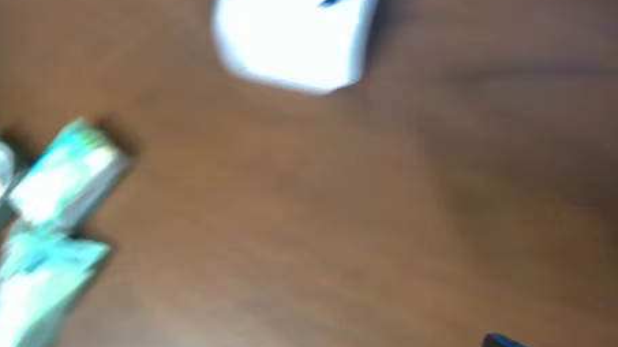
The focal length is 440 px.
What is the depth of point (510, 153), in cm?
28.2
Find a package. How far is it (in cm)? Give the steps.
Position in the image: (68, 179)
Edge pixels: (41, 157), (95, 203)
Span in pixels = sqrt((95 - 41)^2 + (203 - 157)^2) = 71 px
Physical span: about 5.2 cm
Distance from the camera = focal length * physical span / span in pixels = 440 * 5.2 / 71 = 32.2 cm
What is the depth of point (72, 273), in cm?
32.4
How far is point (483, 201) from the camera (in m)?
0.282
